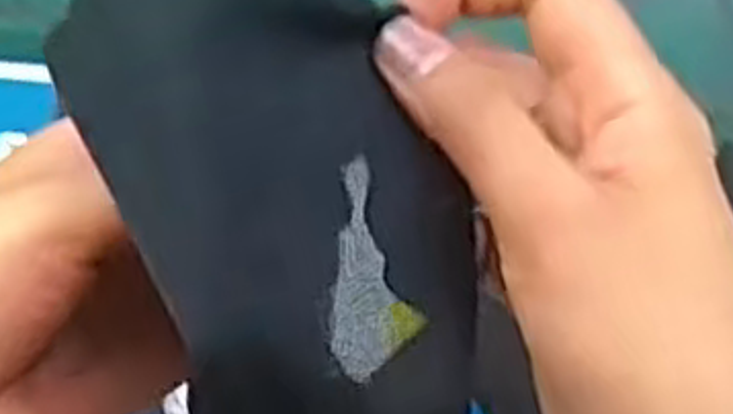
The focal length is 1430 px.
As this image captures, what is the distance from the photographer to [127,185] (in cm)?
29.6

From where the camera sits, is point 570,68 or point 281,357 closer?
point 281,357

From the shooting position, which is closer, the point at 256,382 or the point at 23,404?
the point at 256,382

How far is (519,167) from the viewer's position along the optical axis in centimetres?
30.6

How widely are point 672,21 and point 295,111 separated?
0.34m

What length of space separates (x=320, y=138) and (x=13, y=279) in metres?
0.07

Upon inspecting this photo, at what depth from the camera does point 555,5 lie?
13.00 inches

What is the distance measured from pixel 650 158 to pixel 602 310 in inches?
1.53

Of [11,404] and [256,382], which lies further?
[11,404]

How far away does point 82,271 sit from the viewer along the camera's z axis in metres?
0.31

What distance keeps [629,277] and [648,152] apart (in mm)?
33

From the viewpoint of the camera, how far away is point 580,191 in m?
0.30

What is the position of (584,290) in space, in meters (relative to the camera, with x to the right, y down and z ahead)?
(0.045, 0.017, 0.299)

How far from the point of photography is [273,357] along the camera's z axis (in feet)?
0.96

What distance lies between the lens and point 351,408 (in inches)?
11.93

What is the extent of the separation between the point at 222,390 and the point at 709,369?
10.0 cm

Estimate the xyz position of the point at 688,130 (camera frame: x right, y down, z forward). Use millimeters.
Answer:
(71, -17, 320)

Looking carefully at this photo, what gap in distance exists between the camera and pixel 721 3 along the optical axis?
0.63 metres

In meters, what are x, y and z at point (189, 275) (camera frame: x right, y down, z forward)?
(-0.036, 0.014, 0.288)

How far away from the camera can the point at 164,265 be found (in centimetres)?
28.9

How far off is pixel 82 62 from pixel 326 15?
5.6cm
